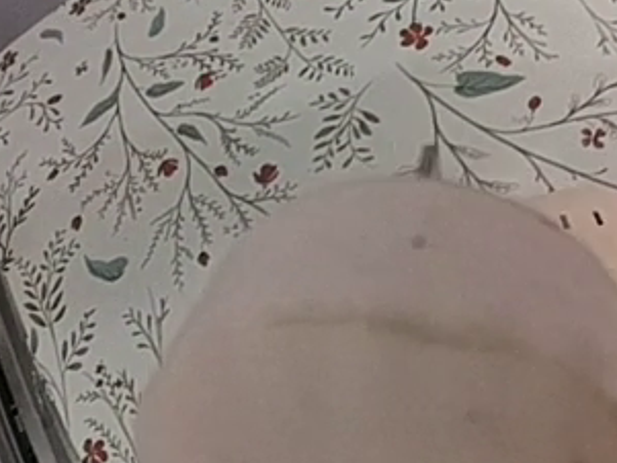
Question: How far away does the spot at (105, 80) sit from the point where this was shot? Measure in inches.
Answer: 16 inches

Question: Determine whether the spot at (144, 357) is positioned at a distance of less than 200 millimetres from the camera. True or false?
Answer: false

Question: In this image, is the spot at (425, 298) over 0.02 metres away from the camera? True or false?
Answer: true

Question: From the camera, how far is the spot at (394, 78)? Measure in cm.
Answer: 34 centimetres

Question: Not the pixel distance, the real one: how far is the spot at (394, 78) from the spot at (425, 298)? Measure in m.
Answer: 0.30 metres

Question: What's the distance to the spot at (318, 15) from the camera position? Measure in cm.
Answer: 38 centimetres

